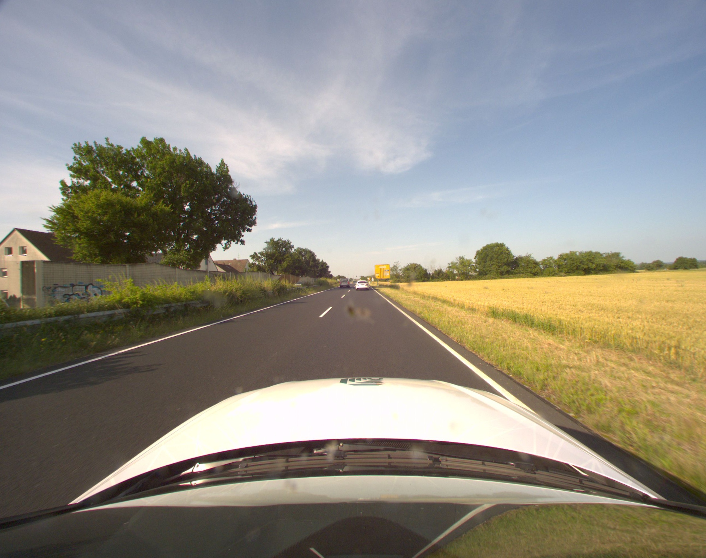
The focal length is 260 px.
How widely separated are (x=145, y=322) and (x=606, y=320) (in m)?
15.6

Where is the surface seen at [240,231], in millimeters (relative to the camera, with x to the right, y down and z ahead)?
(-18073, -7008, 40608)

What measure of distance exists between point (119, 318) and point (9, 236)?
48482mm

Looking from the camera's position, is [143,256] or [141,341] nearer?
[141,341]

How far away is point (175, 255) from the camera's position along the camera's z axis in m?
34.5

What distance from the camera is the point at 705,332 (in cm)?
715

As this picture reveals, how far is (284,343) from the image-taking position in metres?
6.48

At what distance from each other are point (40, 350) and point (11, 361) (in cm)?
38

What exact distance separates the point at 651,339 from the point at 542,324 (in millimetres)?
3720

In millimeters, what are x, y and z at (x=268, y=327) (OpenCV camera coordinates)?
(-2888, 1609, 8520)

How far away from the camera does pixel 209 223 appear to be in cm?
3494

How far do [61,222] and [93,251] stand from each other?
3143 mm

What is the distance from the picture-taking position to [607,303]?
1408 centimetres

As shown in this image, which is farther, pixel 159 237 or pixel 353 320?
pixel 159 237

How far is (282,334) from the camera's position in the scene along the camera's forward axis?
7491 millimetres

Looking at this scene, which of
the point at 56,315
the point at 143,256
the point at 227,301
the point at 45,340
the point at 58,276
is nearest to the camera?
the point at 45,340

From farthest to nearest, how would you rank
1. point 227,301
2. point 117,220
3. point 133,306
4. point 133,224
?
point 133,224, point 117,220, point 227,301, point 133,306

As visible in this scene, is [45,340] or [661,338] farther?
[661,338]

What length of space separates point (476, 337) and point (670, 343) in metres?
4.51

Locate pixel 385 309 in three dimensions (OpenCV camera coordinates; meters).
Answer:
(1.37, 1.61, 13.25)

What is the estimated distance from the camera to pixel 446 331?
7334 mm

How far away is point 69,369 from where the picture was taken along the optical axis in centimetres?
476

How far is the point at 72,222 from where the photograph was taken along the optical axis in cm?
2294
